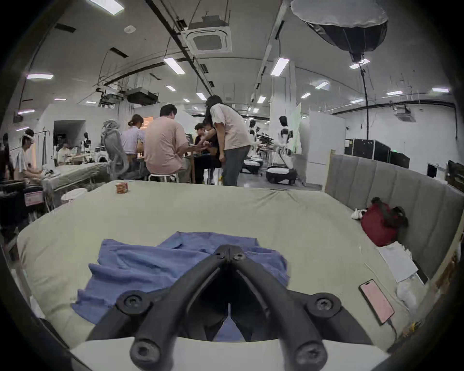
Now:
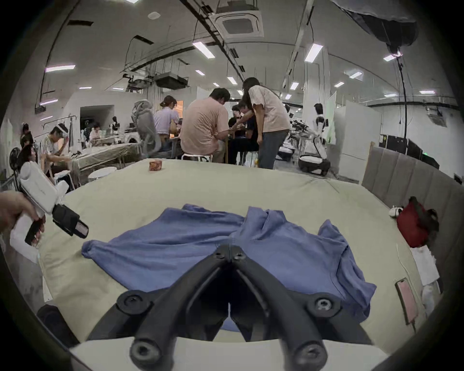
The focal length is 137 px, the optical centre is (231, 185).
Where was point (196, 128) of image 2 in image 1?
[159, 148]
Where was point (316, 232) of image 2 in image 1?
[269, 245]
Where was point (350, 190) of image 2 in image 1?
[311, 200]
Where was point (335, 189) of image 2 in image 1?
[295, 200]
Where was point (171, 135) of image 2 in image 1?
[138, 155]
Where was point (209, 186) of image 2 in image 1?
[171, 208]
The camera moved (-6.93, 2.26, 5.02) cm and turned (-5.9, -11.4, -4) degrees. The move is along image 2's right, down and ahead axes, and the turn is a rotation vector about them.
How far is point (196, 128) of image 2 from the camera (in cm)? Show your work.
Match in image 1: (159, 148)
Lens distortion: too large to triangulate
Estimated depth ≈ 136.2 cm
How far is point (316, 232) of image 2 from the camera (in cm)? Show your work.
Match in image 1: (269, 245)
Lens distortion: too large to triangulate
Estimated depth ≈ 37.4 cm
